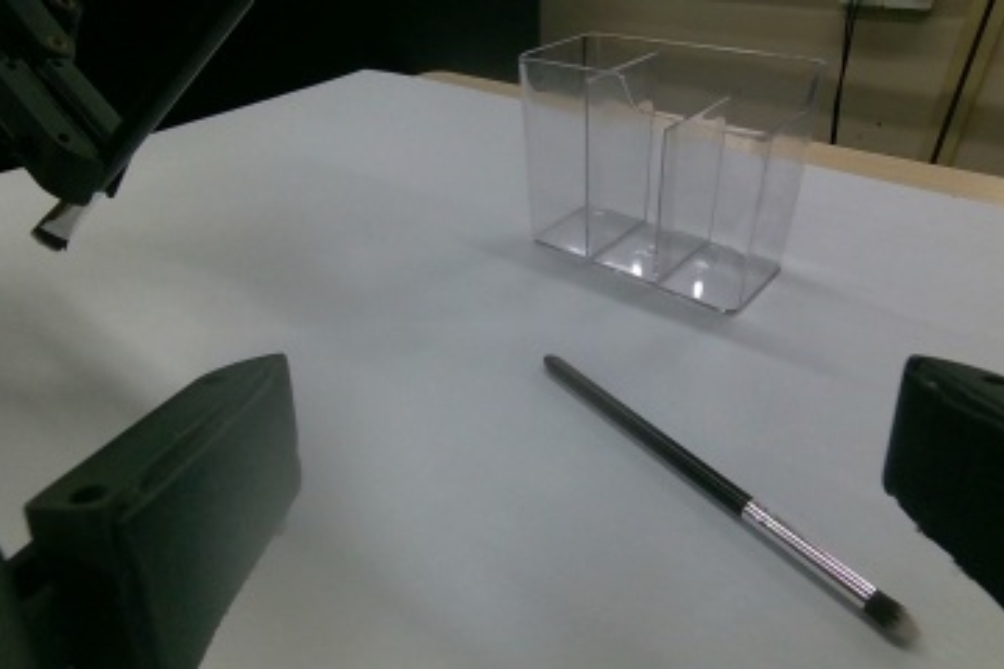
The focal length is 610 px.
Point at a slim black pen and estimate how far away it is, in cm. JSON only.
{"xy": [868, 600], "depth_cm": 16.4}
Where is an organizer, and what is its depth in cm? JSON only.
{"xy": [665, 121], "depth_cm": 25.2}
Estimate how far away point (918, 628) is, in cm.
16.4
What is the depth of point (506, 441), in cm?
22.7
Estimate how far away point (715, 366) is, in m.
0.254
